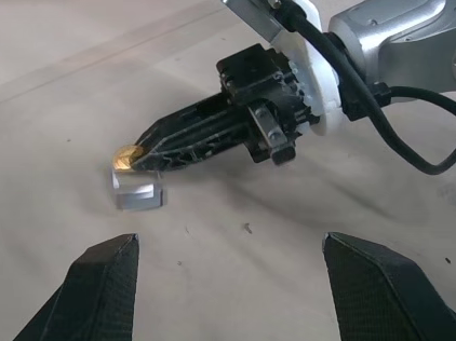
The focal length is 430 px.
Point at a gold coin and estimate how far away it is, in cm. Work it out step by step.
Pixel: (129, 152)
Edge pixels: (116, 169), (135, 145)
Span in pixels = √((135 - 116)² + (169 - 145)²) = 31 px
Physical span ≈ 1.9 cm
Depth = focal length · physical span / span in pixels = 430 · 1.9 / 31 = 26.4 cm
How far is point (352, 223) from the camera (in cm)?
28.8
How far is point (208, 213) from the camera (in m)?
0.280
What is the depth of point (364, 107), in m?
0.222
